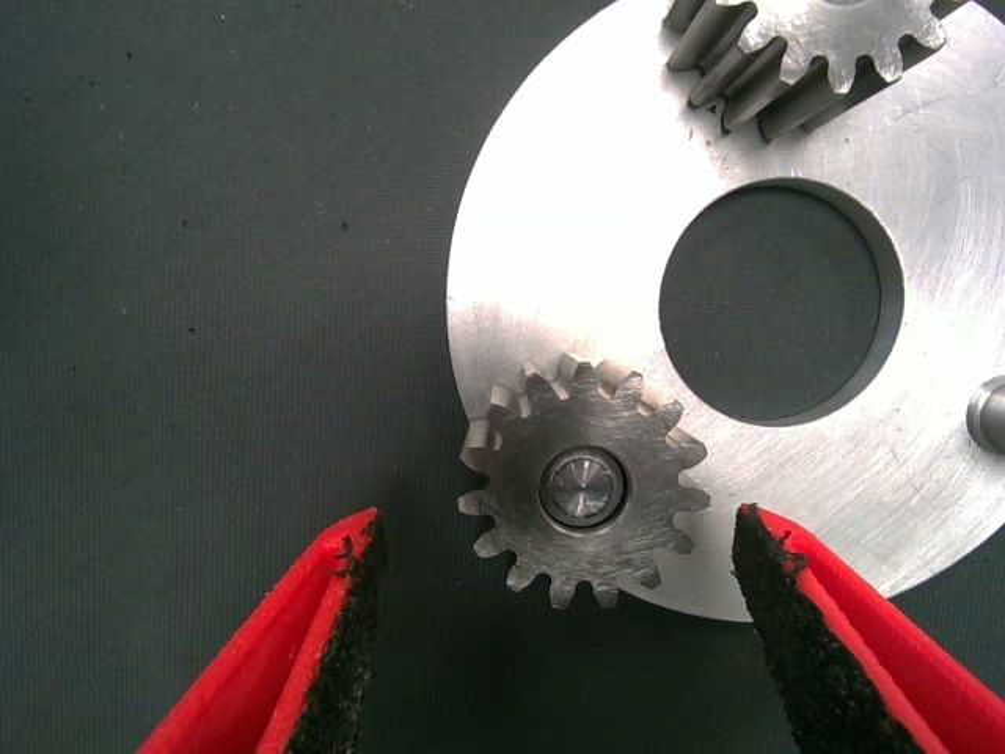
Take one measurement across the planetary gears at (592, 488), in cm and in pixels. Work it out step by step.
True size ≈ 3.6 cm
Edge pixels: (467, 439), (673, 520)
Size in pixels = √((673 − 467)² + (520 − 439)²) = 221 px
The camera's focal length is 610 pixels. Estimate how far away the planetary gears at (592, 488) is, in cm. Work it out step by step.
Depth = focal length × true size ÷ size in pixels = 610 × 3.6 ÷ 221 = 9.9 cm
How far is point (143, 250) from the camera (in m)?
0.125
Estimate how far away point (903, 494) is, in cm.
12.7
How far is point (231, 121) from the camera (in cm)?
12.2
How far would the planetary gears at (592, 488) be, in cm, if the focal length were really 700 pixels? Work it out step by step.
Depth = focal length × true size ÷ size in pixels = 700 × 3.6 ÷ 221 = 11.4 cm
